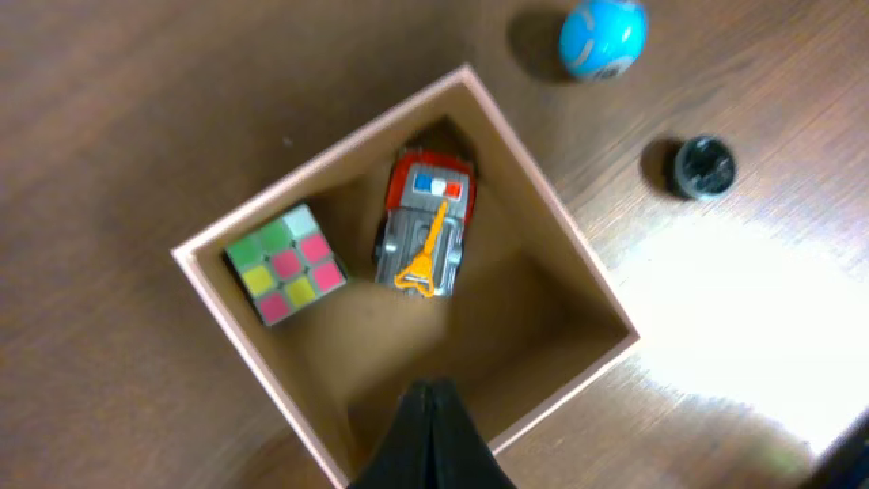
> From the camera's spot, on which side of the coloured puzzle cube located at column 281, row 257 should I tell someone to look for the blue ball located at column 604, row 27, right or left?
Right.
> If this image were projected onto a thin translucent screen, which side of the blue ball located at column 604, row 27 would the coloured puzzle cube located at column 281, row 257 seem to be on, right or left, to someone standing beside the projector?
Left.
